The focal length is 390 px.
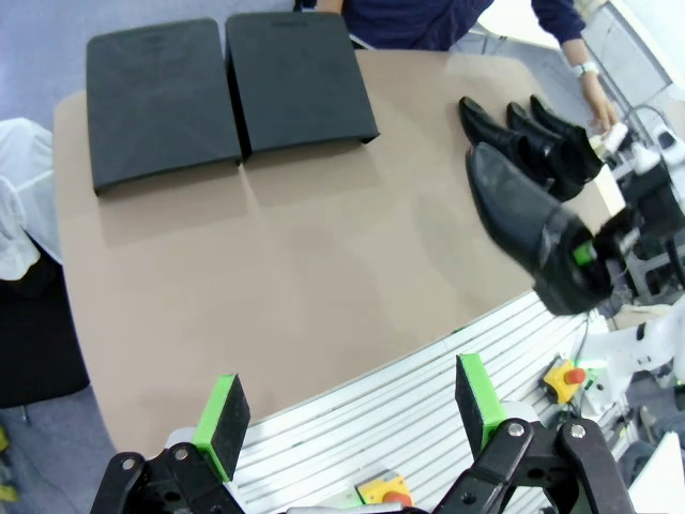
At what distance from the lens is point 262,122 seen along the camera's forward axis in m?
0.531

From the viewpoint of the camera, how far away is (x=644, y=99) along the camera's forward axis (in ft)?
7.438

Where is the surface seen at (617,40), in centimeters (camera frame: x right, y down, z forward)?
(227.3, -187.6, 225.7)

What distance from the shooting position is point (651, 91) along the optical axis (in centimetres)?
218.2

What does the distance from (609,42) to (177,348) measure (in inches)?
144.71

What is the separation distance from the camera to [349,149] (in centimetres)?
65.1

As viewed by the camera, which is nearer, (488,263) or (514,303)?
(488,263)

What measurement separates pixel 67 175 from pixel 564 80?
332.9 centimetres

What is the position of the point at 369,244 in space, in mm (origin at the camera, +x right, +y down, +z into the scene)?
(39, -32, 608)

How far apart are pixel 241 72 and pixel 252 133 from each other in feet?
0.338

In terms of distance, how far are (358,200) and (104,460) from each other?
1.248 metres

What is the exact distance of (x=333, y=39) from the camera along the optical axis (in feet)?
1.913

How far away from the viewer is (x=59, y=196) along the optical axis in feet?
1.527

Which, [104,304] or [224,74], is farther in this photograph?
[224,74]

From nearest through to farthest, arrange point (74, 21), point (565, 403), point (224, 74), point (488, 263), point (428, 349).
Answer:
point (224, 74) < point (488, 263) < point (428, 349) < point (565, 403) < point (74, 21)

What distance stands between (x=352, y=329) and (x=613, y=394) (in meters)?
0.729

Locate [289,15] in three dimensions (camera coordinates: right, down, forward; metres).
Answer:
(-0.093, -0.418, 0.553)

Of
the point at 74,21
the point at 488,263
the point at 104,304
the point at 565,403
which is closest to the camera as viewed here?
the point at 104,304

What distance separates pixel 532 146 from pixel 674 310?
1.633 feet

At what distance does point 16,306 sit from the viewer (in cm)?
77.4

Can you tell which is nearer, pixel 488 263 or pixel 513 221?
pixel 513 221

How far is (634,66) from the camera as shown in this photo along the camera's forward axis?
87.95 inches

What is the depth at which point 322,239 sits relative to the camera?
0.584 metres
